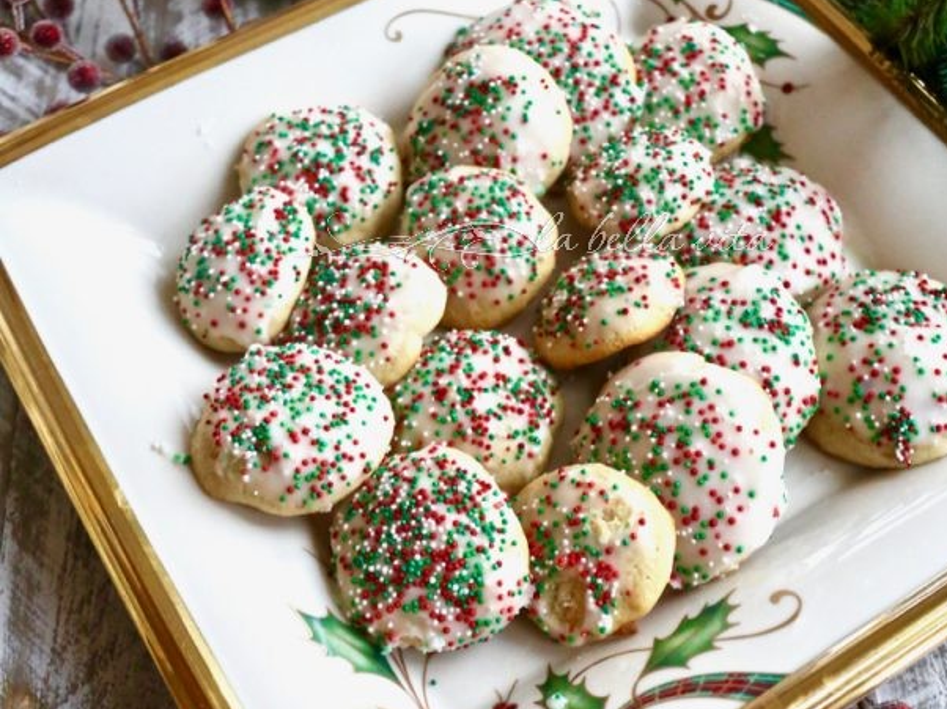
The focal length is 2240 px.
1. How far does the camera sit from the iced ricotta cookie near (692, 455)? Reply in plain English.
629 millimeters.
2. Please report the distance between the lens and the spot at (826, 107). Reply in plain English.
Roughly 726 millimeters from the viewpoint.
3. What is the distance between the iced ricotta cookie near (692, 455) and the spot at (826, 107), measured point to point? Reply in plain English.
Roughly 151 millimeters.
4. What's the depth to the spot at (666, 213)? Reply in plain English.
Estimated at 693 millimeters.
